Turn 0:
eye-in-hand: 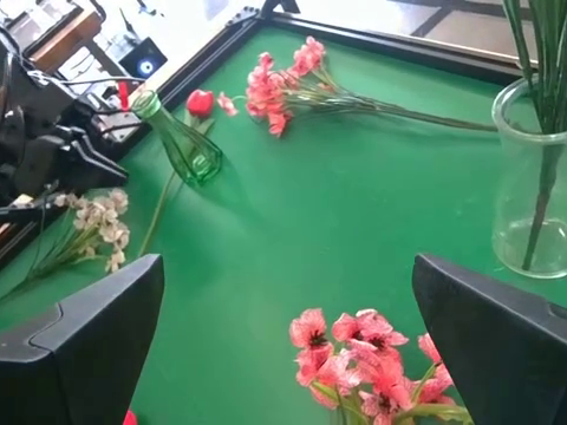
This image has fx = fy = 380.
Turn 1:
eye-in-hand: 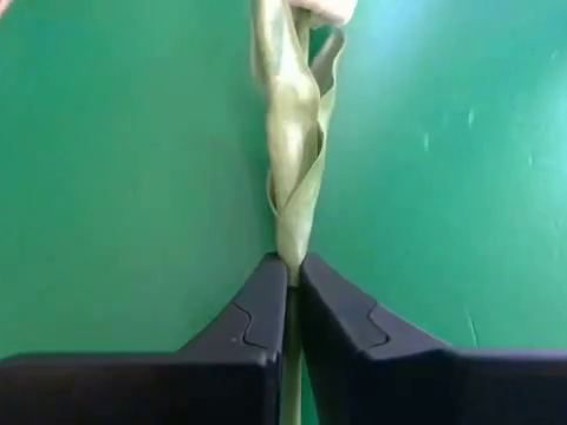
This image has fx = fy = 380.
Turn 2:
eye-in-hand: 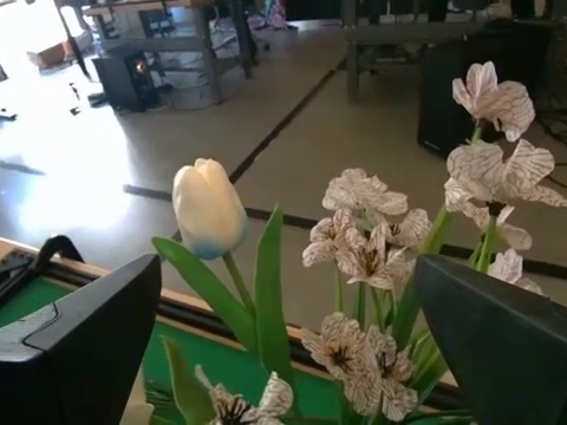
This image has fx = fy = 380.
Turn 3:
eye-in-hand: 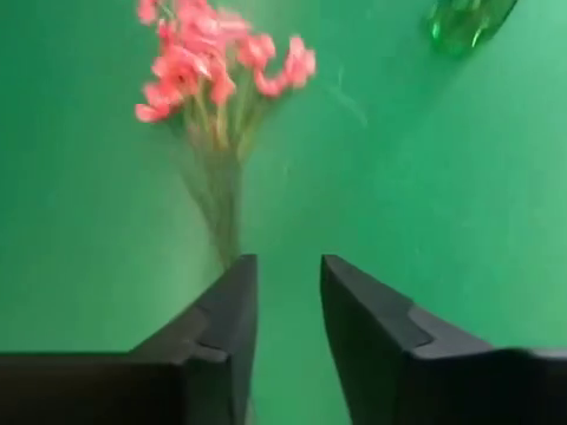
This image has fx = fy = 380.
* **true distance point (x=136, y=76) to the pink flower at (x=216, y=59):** 2.9 inches
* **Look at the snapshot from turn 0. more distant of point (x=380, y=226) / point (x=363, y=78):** point (x=363, y=78)
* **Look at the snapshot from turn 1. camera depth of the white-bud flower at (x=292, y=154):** 4.4 inches
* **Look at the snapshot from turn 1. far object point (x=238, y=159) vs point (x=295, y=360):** point (x=238, y=159)
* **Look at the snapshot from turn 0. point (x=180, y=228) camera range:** 18.6 inches
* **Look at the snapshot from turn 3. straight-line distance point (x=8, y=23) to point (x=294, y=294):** 14.3 inches
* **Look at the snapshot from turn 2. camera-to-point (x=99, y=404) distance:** 2.8 inches
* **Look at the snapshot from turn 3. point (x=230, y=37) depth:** 13.8 inches
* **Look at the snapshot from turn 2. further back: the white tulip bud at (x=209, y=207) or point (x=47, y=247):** point (x=47, y=247)
